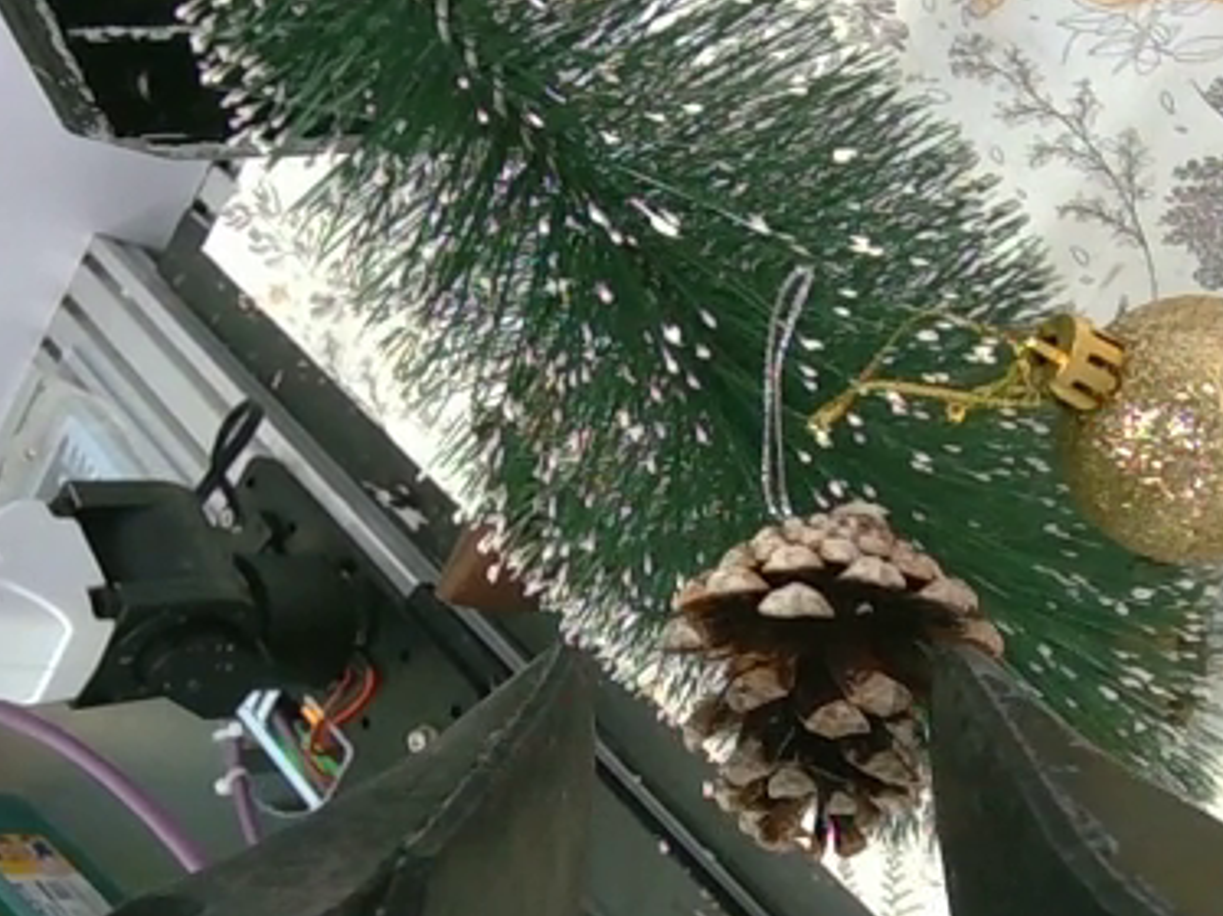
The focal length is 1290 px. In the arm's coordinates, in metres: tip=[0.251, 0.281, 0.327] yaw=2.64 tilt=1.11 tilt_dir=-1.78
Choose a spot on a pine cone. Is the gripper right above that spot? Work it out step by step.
Pine cone: pixel (822, 649)
Going straight down, the gripper lands at: (753, 681)
Offset right in the image ≈ 0.012 m
Offset up in the image ≈ 0.003 m
Image right, in the arm's axes = (cos(yaw), sin(yaw)) = (cos(2.64), sin(2.64)) = (-0.877, 0.481)
Image up, in the arm's axes = (-sin(yaw), cos(yaw)) = (-0.481, -0.877)
Move = offset right × image right + offset up × image up = 0.012 × (-0.877, 0.481) + 0.003 × (-0.481, -0.877) = (-0.012, 0.003) m
Goal = tip + move = (0.251, 0.281) + (-0.012, 0.003) = (0.239, 0.284) m
Distance to move = √((-0.012)² + 0.003²) = 0.012 m
Lined up (within 0.02 m)? 0.012 < 0.02, so yes
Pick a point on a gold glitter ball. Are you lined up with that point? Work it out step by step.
Gold glitter ball: pixel (1198, 426)
Going straight down, the gripper lands at: (753, 681)
Offset right in the image ≈ 0.044 m
Offset up in the image ≈ 0.033 m
Image right, in the arm's axes = (cos(yaw), sin(yaw)) = (cos(2.64), sin(2.64)) = (-0.877, 0.481)
Image up, in the arm's axes = (-sin(yaw), cos(yaw)) = (-0.481, -0.877)
Move = offset right × image right + offset up × image up = 0.044 × (-0.877, 0.481) + 0.033 × (-0.481, -0.877) = (-0.054, -0.008) m
Goal = tip + move = (0.251, 0.281) + (-0.054, -0.008) = (0.197, 0.273) m
Distance to move = √((-0.054)² + (-0.008)²) = 0.055 m
Lined up (within 0.02 m)? 0.055 ≥ 0.02, so no
